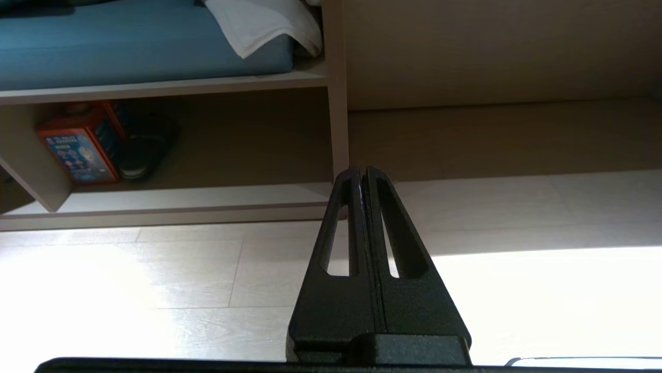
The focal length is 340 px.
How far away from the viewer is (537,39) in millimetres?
1102

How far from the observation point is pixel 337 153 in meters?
0.780

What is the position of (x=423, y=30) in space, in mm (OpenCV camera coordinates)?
(294, -514, 1086)

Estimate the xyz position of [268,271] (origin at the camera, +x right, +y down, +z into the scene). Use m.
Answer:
(-0.163, 0.208, 0.856)

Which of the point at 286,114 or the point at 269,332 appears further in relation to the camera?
the point at 286,114

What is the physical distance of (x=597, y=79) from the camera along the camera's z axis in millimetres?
1193

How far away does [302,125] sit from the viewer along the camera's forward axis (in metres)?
1.151

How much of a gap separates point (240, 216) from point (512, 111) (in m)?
1.038

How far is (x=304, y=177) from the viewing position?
970 mm

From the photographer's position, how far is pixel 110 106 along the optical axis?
3.178ft

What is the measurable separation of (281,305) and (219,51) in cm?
56.6

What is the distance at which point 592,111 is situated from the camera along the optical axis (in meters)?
1.216

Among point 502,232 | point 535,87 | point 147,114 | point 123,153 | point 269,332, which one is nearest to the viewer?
point 269,332

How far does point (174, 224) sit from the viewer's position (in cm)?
97.7

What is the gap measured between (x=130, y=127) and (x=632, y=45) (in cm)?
165.4

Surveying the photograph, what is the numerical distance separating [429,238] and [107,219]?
35.57 inches
